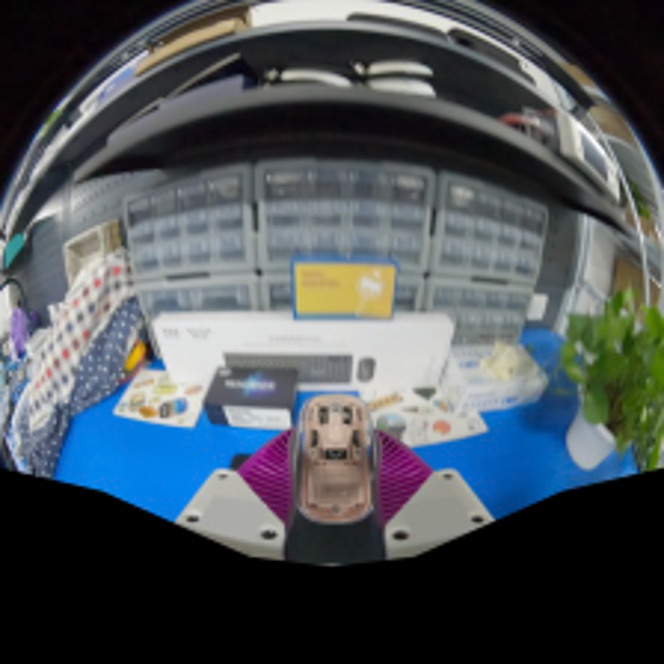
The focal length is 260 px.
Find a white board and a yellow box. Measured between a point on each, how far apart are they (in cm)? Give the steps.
White board: at (297, 351), depth ~ 42.4 cm
Yellow box: at (345, 289), depth ~ 37.3 cm
Difference in the image plane ~ 12.1 cm
Depth difference = 42.4 - 37.3 = 5.1 cm
Total distance = sqrt(difference in the image plane**2 + depth difference**2) = sqrt(12.1**2 + 5.1**2) = 13.1 cm
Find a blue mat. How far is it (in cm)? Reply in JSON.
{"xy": [134, 460], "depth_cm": 28.2}
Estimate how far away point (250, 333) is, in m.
0.407
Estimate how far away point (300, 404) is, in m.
0.436
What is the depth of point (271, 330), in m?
0.405
